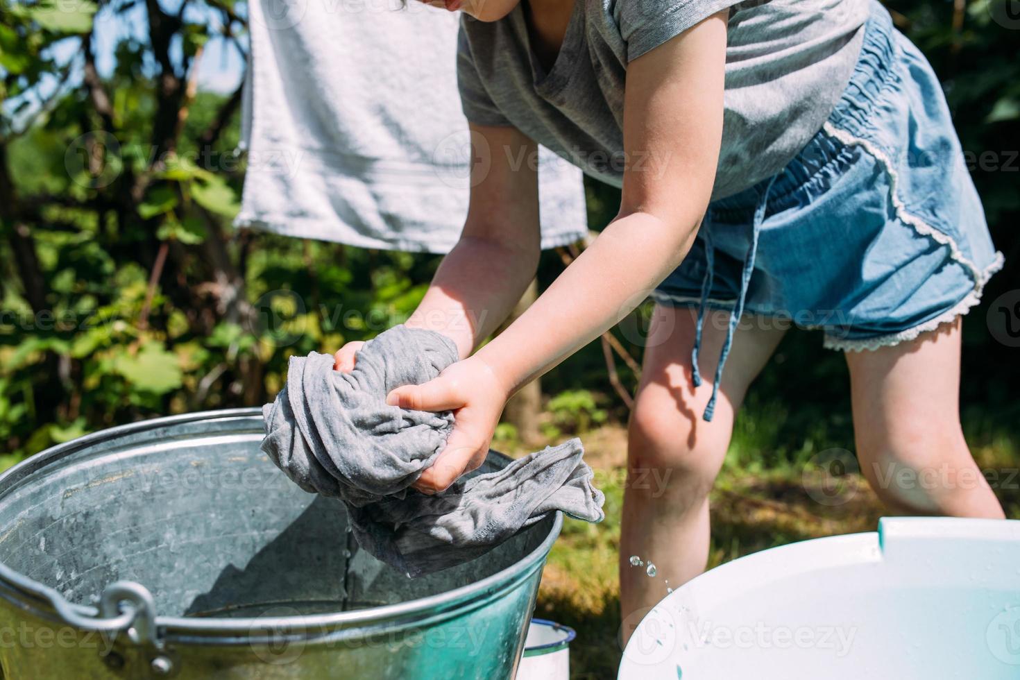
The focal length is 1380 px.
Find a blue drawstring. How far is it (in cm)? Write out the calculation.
Pixel: (735, 310)
Edges: (703, 418), (774, 175)
Span in the image = √((774 − 703)² + (418 − 175)²) = 253 px
Real span ≈ 23.2 cm
Depth = focal length × real span / span in the image = 1380 × 23.2 / 253 = 126.5 cm
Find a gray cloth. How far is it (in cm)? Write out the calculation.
Pixel: (397, 455)
Edges: (277, 397), (599, 519)
Span in the image = √((599 − 277)² + (519 − 397)²) = 344 px
Real span ≈ 26.3 cm
Depth = focal length × real span / span in the image = 1380 × 26.3 / 344 = 105.5 cm
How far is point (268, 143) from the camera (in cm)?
174.0
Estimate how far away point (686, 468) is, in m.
1.313
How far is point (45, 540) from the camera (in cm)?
113.3
